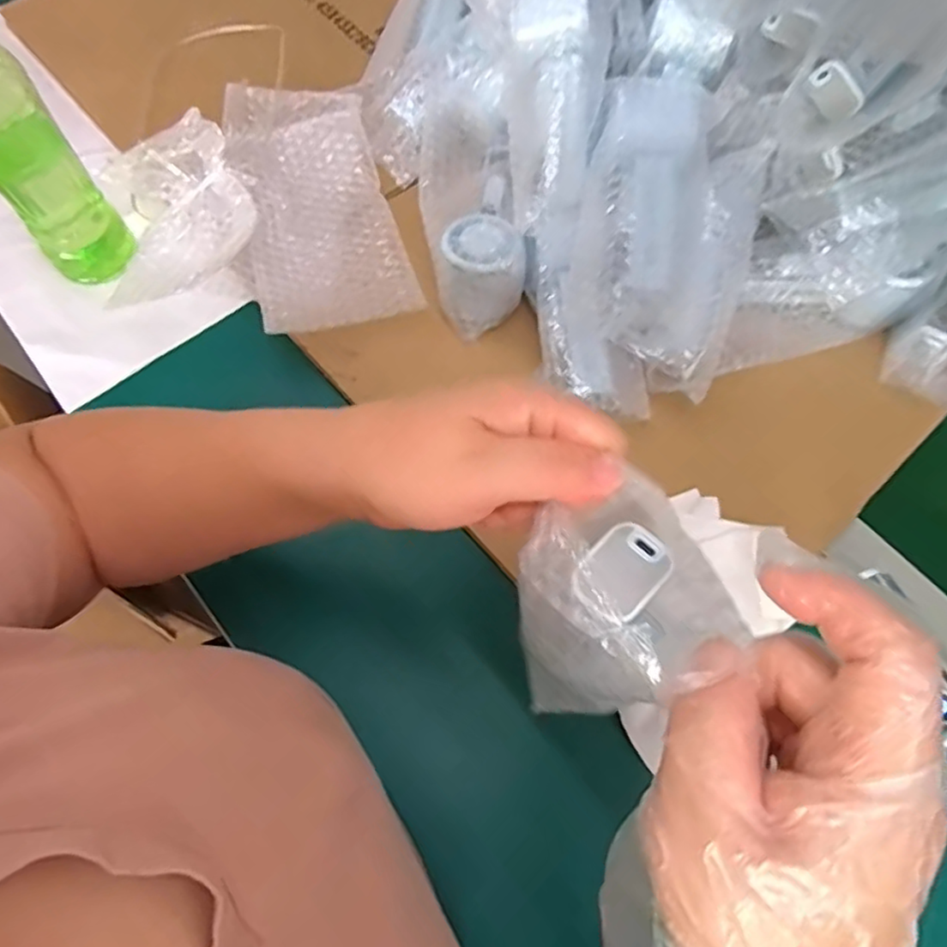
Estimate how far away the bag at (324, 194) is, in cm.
52.1
